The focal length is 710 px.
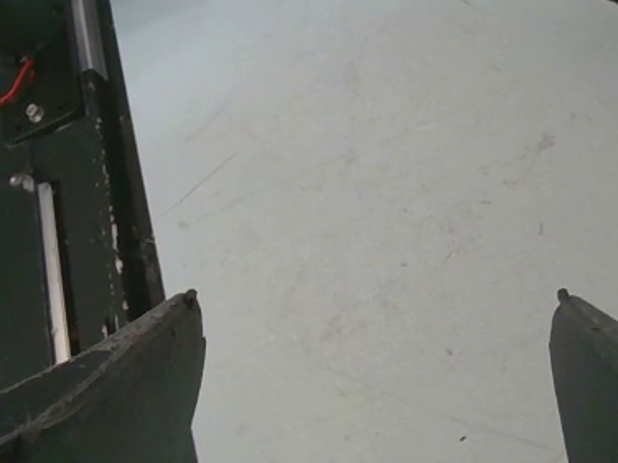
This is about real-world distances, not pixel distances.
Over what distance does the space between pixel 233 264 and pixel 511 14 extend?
249mm

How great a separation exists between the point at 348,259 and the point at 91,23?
0.32 m

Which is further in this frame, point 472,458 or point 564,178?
point 564,178

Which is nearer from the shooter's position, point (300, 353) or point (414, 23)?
point (300, 353)

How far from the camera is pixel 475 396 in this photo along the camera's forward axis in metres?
0.39

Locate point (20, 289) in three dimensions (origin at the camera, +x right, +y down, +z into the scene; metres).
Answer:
(-0.205, 0.041, 0.532)

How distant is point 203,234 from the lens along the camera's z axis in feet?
1.62

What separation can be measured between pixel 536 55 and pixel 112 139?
1.045ft

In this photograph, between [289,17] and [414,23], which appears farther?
[289,17]

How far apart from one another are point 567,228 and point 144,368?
338mm

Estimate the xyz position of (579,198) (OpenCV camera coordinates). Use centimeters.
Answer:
(15.9, -1.9, 40.4)

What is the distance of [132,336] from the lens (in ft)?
0.39

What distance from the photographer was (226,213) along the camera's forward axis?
1.619 feet

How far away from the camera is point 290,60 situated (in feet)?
1.70

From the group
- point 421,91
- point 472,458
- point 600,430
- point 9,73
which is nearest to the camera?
point 600,430

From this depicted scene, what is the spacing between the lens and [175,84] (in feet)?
1.80

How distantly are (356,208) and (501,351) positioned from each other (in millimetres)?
131

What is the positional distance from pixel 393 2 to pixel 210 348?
27.0cm

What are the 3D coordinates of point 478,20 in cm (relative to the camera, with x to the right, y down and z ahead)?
(11.5, -14.2, 47.0)

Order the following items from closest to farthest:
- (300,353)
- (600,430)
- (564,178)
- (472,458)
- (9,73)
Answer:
(600,430) → (472,458) → (564,178) → (300,353) → (9,73)

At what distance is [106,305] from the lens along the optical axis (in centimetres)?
50.2

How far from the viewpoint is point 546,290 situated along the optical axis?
393 millimetres

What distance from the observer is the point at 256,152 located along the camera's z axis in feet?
1.65
